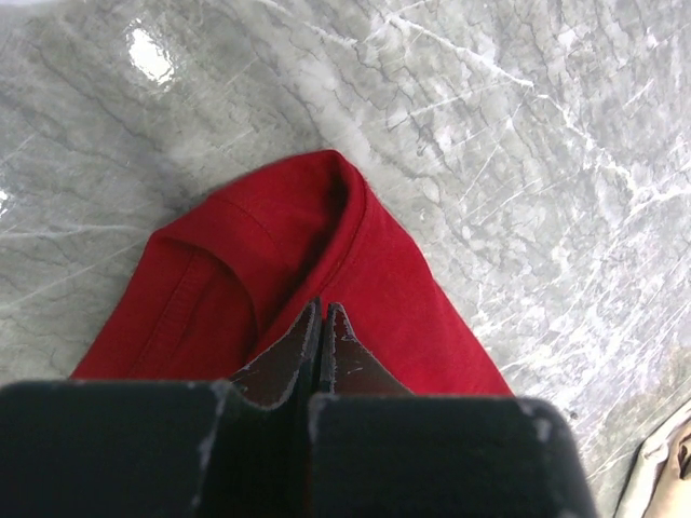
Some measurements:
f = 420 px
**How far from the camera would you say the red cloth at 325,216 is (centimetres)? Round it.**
18 cm

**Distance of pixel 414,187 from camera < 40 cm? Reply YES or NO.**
YES

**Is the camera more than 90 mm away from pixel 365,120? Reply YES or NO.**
YES

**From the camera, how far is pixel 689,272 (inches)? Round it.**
17 in

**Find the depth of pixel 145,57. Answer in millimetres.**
129 mm

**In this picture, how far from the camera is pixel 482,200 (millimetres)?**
229 mm

